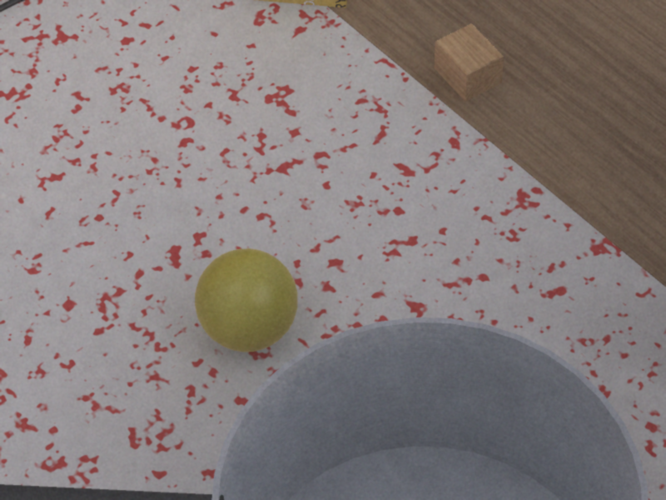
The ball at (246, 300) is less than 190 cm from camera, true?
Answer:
Yes.
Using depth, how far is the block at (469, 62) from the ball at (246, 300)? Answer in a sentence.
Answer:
Taking depth into account, the block at (469, 62) and the ball at (246, 300) are 23.3 cm apart.
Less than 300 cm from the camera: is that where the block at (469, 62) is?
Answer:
Yes.
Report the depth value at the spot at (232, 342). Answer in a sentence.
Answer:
The spot at (232, 342) has a depth from the camera of 103.9 cm.
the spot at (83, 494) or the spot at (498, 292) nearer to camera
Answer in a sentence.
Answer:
Out of the spot at (83, 494) and the spot at (498, 292), closest to the camera is the spot at (83, 494).
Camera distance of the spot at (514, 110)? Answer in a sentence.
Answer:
The z-distance from the camera to the spot at (514, 110) is 117.0 cm.
